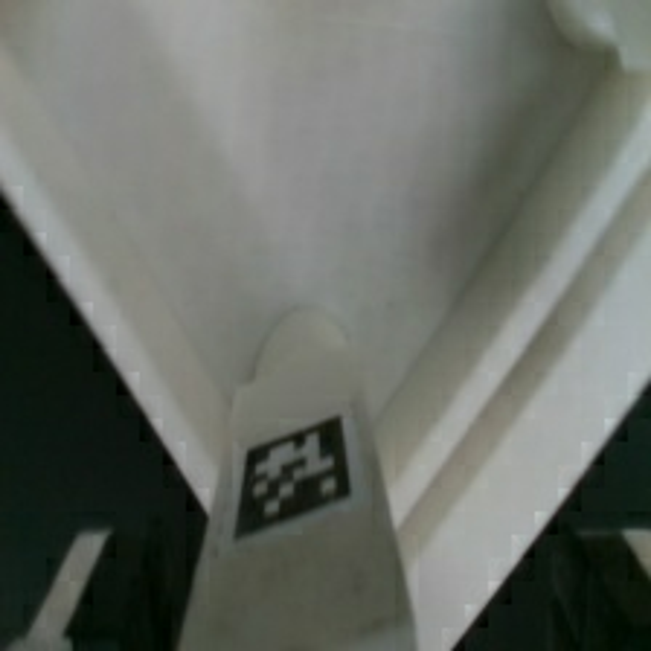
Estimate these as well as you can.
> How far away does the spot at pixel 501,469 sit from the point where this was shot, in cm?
12.7
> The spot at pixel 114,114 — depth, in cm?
13.1
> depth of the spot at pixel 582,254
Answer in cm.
12.0
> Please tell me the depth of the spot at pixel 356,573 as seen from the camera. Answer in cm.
6.6
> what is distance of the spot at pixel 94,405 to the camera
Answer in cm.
14.4
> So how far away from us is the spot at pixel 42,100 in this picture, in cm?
12.9
